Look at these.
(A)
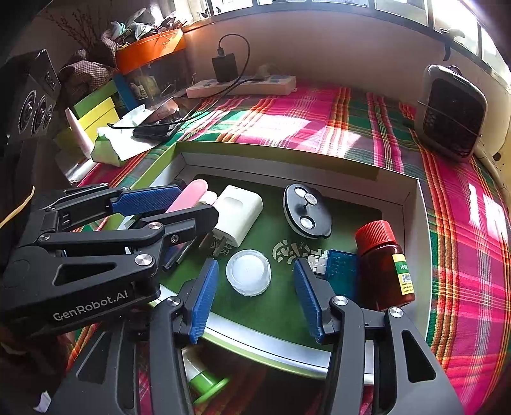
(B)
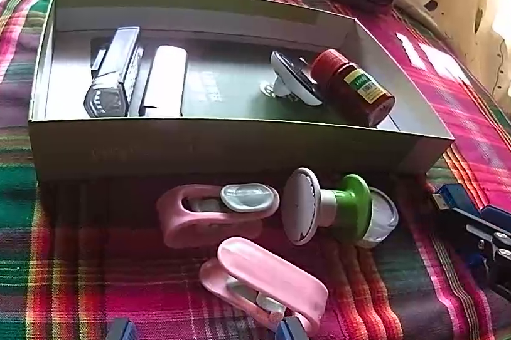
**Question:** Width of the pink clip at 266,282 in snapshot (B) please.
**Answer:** Side to side, the width of the pink clip at 266,282 in snapshot (B) is about 2.5 centimeters.

